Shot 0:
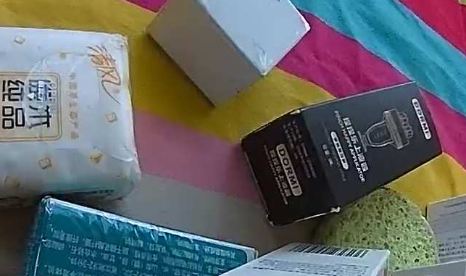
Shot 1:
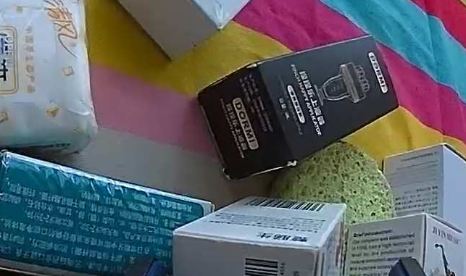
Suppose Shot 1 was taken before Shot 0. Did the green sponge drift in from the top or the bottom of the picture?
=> The top
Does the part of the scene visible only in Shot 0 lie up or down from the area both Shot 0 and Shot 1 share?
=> Up
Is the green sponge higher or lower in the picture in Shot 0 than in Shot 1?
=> Lower
